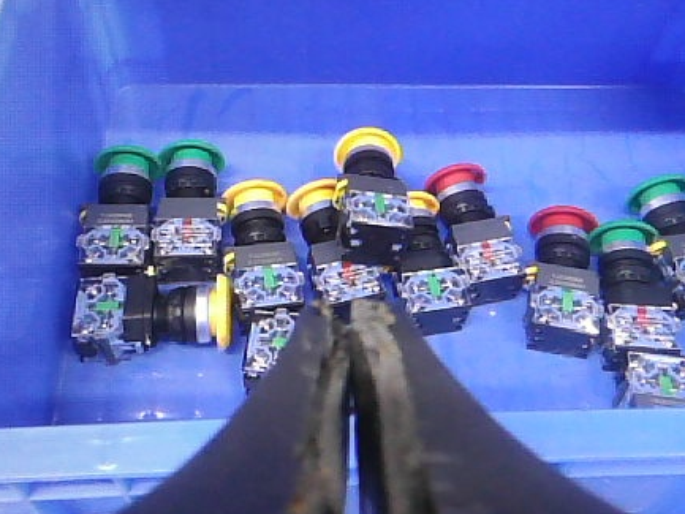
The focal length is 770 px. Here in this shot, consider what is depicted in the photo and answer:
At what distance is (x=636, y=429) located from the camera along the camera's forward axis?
23.0 centimetres

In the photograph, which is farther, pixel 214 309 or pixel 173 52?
pixel 173 52

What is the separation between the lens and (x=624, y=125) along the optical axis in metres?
0.517

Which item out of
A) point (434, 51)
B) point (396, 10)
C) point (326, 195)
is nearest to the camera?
point (326, 195)

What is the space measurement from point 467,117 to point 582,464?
0.312 meters

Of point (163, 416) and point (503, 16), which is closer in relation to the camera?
point (163, 416)

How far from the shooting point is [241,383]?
1.313ft

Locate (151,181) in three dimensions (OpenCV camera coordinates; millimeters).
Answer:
(-110, -44, 443)

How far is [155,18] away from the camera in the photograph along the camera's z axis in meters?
0.467

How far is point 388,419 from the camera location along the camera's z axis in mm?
89

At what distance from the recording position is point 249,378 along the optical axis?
383 millimetres

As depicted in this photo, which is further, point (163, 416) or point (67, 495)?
point (163, 416)

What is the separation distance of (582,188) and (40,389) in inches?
12.93

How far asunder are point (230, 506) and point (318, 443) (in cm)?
1.6

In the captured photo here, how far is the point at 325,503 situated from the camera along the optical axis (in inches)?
3.13

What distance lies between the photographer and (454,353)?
1.377 ft

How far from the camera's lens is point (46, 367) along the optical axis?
373 mm

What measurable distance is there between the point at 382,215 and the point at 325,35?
0.502 ft

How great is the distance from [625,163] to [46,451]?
0.401 meters

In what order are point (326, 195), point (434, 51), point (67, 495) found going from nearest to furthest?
point (67, 495) < point (326, 195) < point (434, 51)

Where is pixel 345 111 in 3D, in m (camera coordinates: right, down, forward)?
(0.002, -0.097, 0.511)

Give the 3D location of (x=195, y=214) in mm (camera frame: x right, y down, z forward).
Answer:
(-80, -23, 421)
